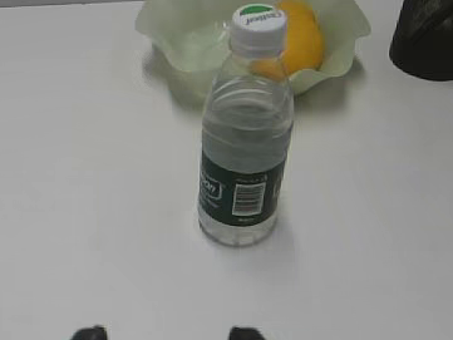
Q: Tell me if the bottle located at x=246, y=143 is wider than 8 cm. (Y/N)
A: N
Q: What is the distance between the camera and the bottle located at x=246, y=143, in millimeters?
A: about 381 mm
